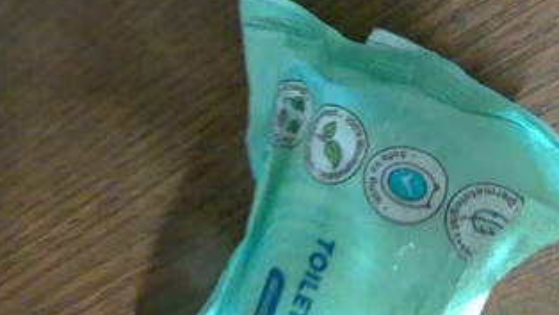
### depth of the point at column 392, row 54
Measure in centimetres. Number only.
10.7

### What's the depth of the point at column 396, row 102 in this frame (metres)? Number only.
0.101

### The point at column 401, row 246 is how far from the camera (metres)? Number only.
0.102

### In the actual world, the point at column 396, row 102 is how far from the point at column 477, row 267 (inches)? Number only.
1.3

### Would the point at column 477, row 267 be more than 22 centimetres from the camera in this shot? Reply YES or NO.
NO

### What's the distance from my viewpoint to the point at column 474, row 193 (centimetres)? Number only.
9.5

